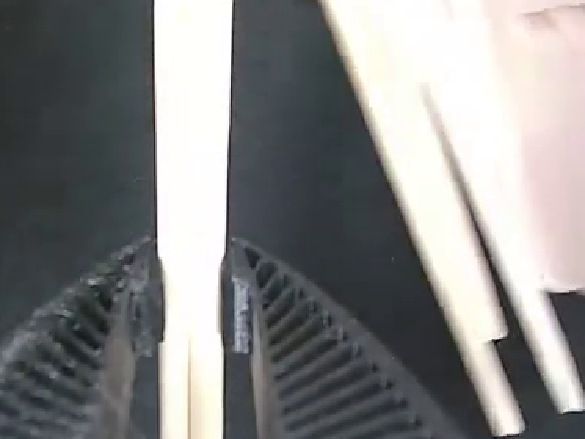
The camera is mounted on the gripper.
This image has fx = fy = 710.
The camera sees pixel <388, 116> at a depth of 20.1 cm.
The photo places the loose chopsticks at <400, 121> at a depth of 20.3 cm.
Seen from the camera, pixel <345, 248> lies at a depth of 20.8 cm.
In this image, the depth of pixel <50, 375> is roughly 9.6 cm.
